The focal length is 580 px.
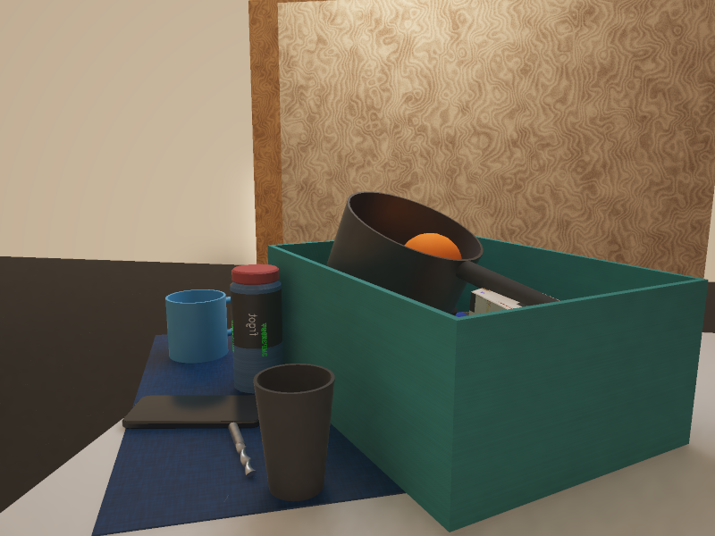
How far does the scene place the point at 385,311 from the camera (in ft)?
1.666

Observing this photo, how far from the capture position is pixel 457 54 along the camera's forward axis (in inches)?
43.98

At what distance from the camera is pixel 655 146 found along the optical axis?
3.563ft

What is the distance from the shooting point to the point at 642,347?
20.76 inches

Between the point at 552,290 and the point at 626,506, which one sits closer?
the point at 626,506

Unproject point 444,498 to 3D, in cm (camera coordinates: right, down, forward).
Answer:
(6.8, 17.9, 45.3)

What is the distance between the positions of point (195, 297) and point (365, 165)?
0.476 metres

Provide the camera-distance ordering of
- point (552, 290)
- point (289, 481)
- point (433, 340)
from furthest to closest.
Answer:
point (552, 290)
point (289, 481)
point (433, 340)

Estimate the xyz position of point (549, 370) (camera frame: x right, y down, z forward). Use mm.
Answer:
(156, 83, 474)

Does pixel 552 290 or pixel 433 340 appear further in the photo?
pixel 552 290

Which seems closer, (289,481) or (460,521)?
(460,521)

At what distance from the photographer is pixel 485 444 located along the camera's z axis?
0.454 metres

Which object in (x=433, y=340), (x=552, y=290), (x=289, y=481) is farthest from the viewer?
(x=552, y=290)

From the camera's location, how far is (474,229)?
1.173 metres

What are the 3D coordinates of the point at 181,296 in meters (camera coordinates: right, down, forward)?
(-0.261, 0.042, 0.869)

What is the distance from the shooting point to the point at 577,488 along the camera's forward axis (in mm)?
515

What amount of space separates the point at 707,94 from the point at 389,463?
94.0 cm

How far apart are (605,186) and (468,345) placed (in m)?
0.818

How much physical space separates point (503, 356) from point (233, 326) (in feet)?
1.181

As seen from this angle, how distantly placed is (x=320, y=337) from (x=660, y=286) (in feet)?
1.113

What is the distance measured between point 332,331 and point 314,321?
46mm

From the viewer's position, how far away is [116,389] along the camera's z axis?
8.549ft

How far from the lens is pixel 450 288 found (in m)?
0.647
